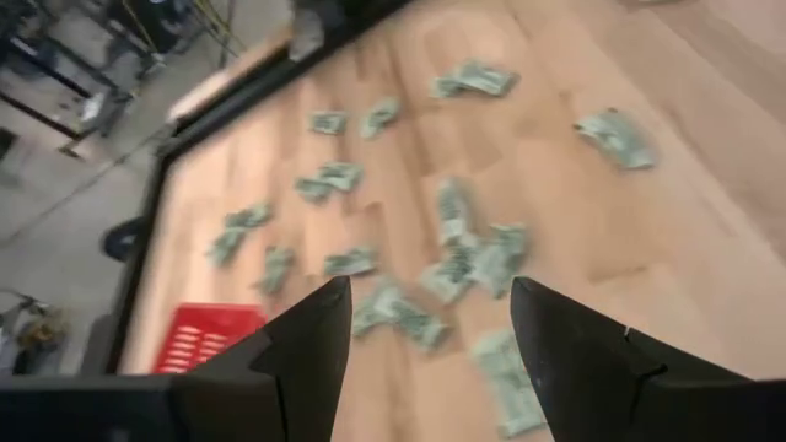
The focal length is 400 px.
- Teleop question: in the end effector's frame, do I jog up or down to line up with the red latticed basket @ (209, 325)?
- Down
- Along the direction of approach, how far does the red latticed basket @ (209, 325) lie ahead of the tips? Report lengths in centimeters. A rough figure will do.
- 21 cm
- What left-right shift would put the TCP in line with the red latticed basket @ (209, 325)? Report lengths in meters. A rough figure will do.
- Left 0.18 m
